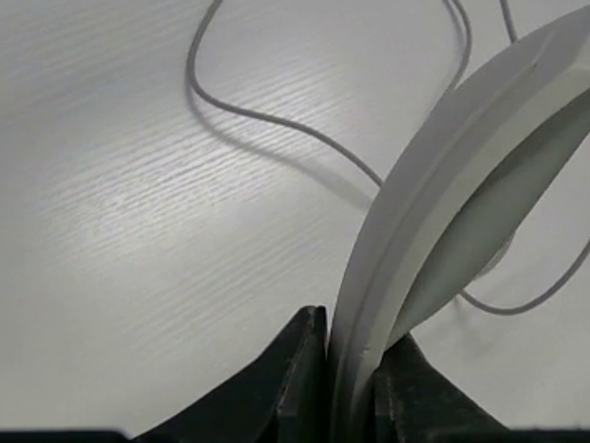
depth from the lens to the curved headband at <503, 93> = 0.105 metres
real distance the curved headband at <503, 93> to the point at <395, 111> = 0.335 metres
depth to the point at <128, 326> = 0.354 metres
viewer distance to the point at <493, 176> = 0.111 metres
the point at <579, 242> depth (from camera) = 0.448 metres
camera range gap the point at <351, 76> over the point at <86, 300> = 0.079 metres
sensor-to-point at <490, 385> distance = 0.399 metres
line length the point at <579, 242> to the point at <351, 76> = 0.201 metres
